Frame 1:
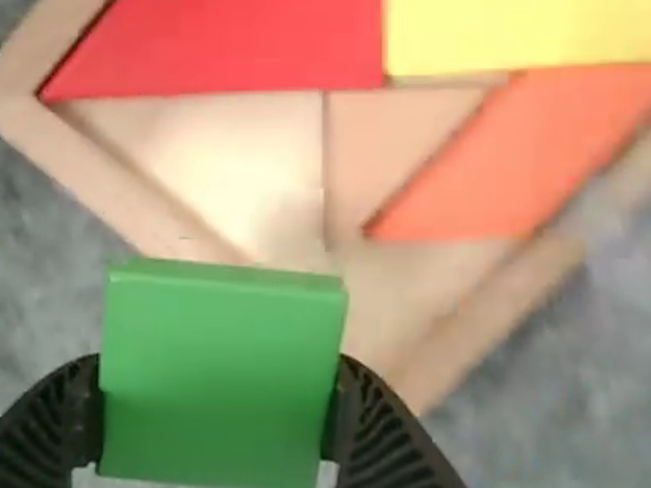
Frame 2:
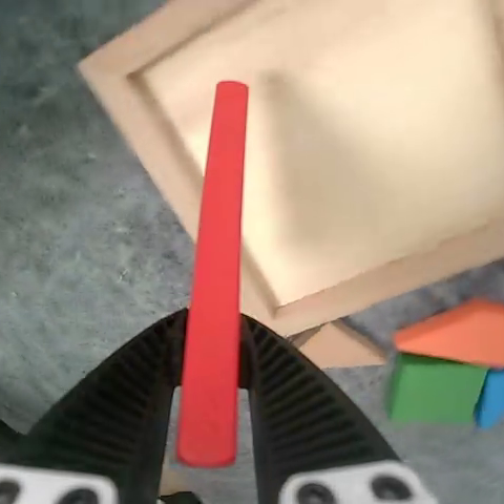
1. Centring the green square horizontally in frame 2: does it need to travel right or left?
Left
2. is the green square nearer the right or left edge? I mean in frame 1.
Left
